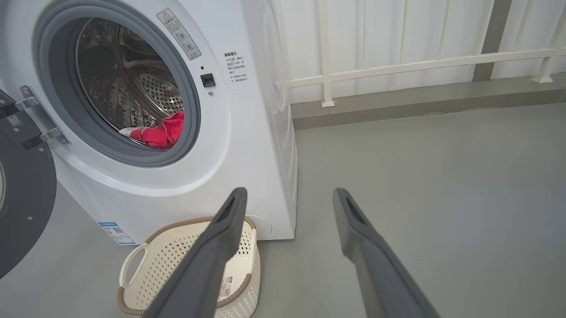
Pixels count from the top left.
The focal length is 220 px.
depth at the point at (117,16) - 34.1 cm
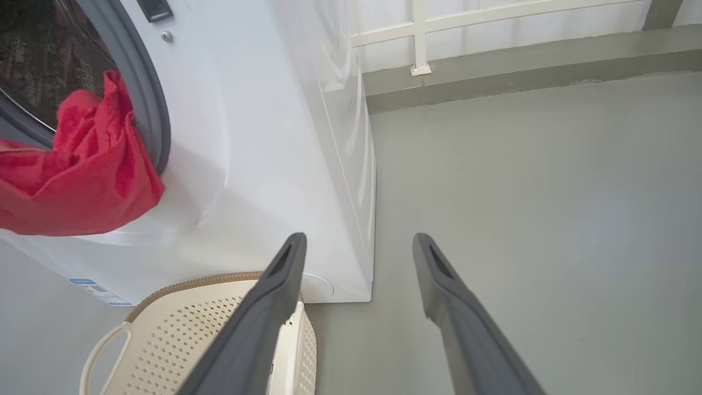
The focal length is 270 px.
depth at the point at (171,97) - 25.0 cm
